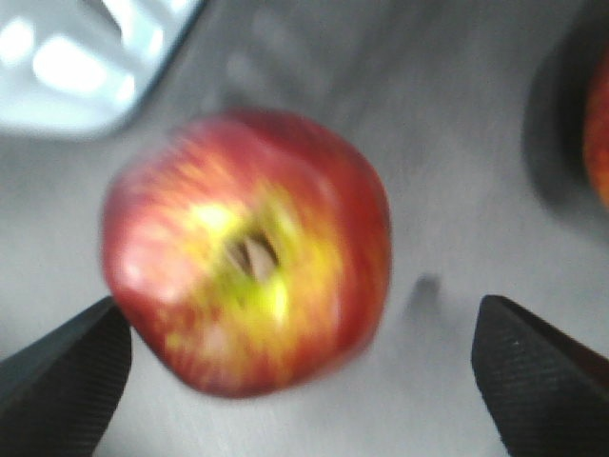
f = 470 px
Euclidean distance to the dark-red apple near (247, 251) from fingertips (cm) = 3
